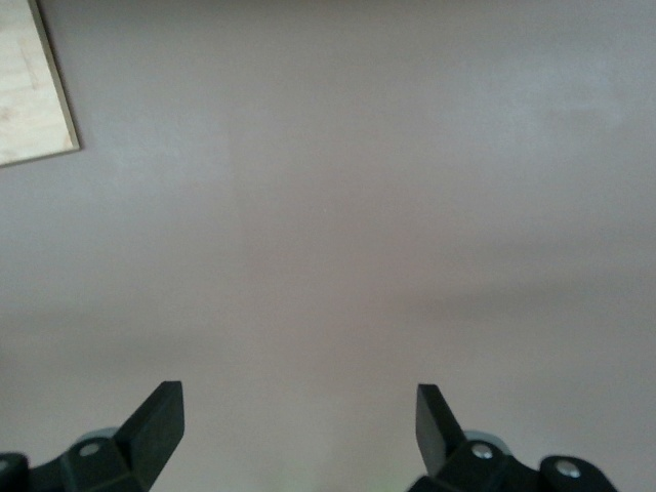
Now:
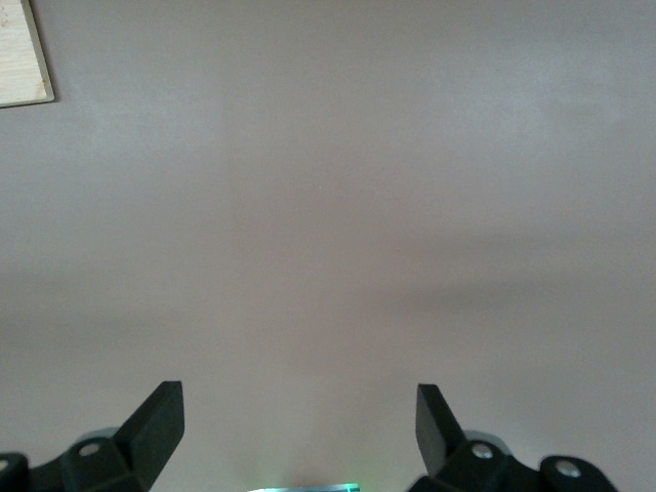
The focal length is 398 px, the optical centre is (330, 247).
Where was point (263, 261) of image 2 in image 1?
[277, 285]
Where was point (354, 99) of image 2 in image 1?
[352, 125]
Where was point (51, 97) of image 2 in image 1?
[77, 147]
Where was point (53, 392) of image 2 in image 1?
[89, 418]
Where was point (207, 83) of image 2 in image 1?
[214, 122]
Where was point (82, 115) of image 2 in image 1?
[104, 160]
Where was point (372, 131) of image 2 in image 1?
[372, 153]
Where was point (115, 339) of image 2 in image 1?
[143, 366]
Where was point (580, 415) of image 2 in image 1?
[611, 425]
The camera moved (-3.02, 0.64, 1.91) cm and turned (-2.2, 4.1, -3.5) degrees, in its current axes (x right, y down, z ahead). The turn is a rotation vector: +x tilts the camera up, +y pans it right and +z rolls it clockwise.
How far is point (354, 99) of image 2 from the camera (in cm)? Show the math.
In image 1: (352, 125)
Lens distortion: small
With the camera's turn undone = (352, 125) rotated by (2.2, -4.1, 3.5) degrees = (332, 109)
Disparity in x = 332 - 354 = -22 px
Pixels from centre = 332 - 330 = 2 px
Depth = (focal length × move right - pixels from centre × move ahead) / disparity = (398 × (-3.02) - 2 × 1.91) / (-22) = (-1201.96 - 3.82) / (-22) = -1205.78 / (-22) = 54.8 cm
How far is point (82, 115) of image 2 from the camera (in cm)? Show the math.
In image 1: (104, 160)
Lens distortion: small
With the camera's turn undone = (104, 160) rotated by (2.2, -4.1, 3.5) degrees = (69, 124)
Disparity in x = 69 - 82 = -13 px
Pixels from centre = 69 - 330 = -261 px
Depth = (focal length × move right - pixels from centre × move ahead) / disparity = (398 × (-3.02) - (-261) × 1.91) / (-13) = (-1201.96 - (-498.51)) / (-13) = -703.45 / (-13) = 54.1 cm
